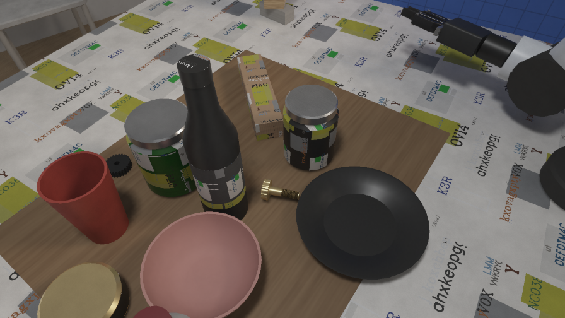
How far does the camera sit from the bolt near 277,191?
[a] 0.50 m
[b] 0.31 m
a
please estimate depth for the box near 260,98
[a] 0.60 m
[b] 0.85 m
a
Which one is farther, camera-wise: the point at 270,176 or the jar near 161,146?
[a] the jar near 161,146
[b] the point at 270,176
b
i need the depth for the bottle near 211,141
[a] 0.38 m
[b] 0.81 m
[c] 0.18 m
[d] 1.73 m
a
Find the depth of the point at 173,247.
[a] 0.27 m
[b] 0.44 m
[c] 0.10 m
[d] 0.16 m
b
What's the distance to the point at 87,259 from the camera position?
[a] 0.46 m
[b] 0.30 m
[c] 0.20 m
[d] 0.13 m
a
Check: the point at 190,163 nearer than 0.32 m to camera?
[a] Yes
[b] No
b
